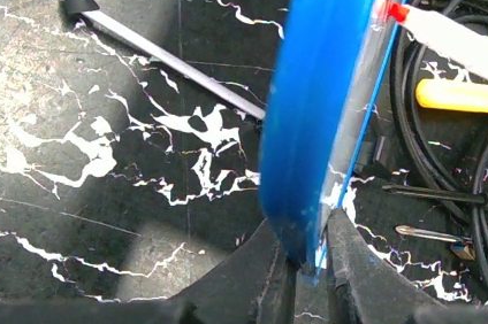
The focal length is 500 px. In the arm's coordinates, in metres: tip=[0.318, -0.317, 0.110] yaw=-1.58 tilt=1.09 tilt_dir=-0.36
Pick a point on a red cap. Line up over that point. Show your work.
Red cap: pixel (399, 8)
Spot straight below the gripper: (200, 210)
Offset right in the picture: about -0.002 m
Offset up in the picture: about 0.049 m
Picture right, in the arm's axes = (cos(yaw), sin(yaw)) = (cos(-1.58), sin(-1.58)) = (-0.009, -1.000)
Picture up, in the arm's axes = (-sin(yaw), cos(yaw)) = (1.000, -0.009)
Move = offset right * picture right + offset up * picture up = -0.002 * (-0.009, -1.000) + 0.049 * (1.000, -0.009) = (0.049, 0.002) m
New position = tip + move = (0.318, -0.317) + (0.049, 0.002) = (0.367, -0.315) m
Distance to move = sqrt(0.049^2 + 0.002^2) = 0.049 m
Lined up before moving (within 0.02 m)? 0.049 >= 0.02, so no
